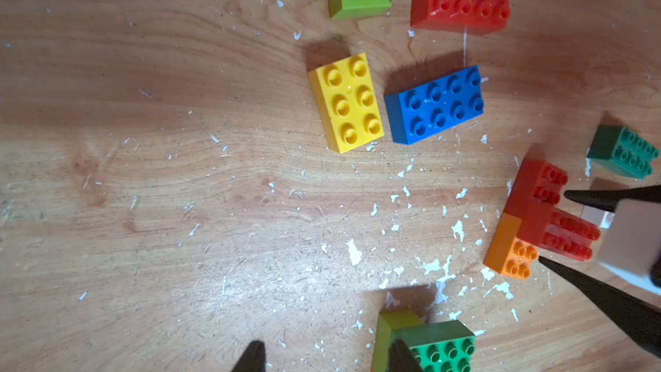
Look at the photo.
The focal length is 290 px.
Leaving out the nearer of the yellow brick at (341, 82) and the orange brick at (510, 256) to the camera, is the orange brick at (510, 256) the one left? yes
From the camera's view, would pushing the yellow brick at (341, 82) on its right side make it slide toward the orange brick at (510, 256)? no
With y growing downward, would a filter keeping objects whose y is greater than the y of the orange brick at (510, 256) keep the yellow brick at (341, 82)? no
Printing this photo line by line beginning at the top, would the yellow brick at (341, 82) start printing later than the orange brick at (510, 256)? no
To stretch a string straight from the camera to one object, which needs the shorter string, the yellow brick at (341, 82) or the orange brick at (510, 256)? the yellow brick
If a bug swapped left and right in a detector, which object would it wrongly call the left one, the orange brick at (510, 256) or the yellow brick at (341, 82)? the orange brick
